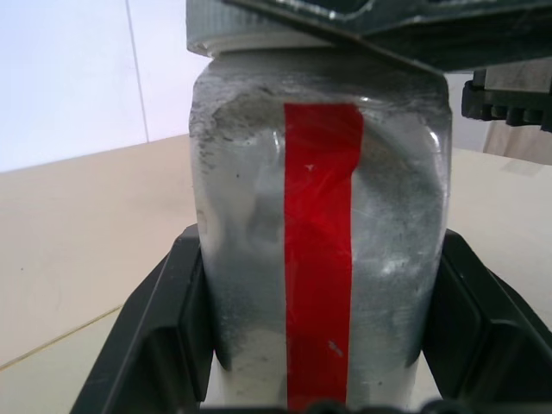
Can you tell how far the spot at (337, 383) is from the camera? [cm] 6.8 centimetres
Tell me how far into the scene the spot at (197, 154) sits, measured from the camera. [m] 0.062 metres
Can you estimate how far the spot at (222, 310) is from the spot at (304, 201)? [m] 0.029 metres
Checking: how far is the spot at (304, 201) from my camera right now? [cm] 5.8 centimetres
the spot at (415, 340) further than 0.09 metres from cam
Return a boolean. False
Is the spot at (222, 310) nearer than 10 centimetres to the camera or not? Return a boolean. True
